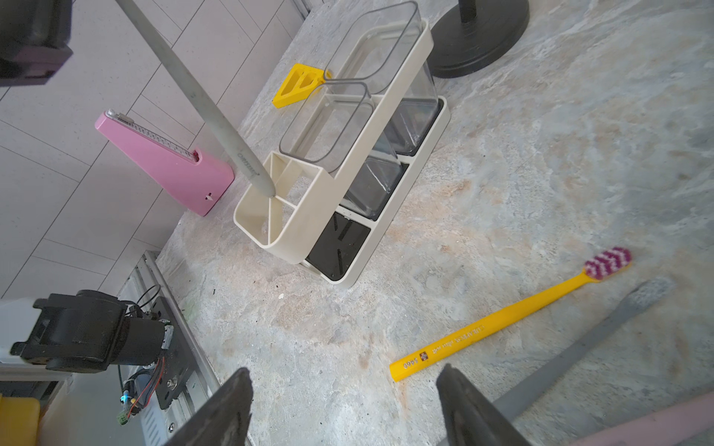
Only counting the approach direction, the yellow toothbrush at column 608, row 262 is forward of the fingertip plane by 75 mm.
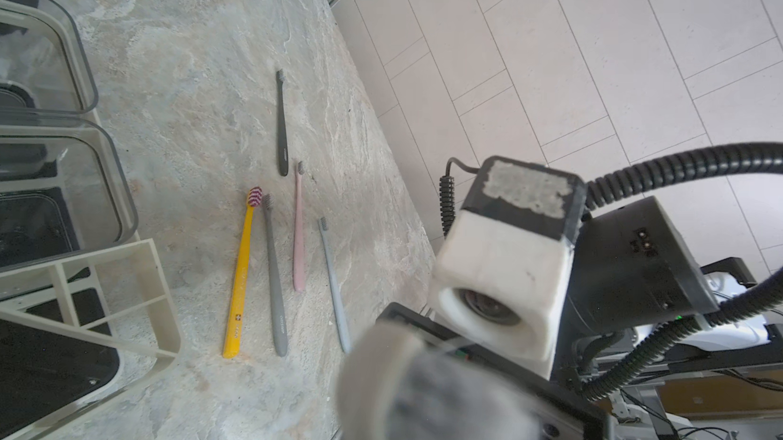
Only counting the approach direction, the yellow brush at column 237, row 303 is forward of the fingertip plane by 181 mm.
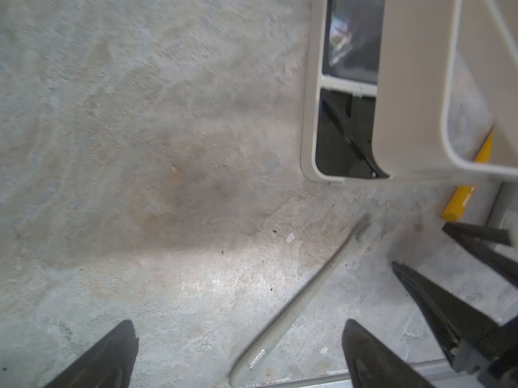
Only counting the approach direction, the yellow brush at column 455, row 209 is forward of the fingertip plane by 124 mm.
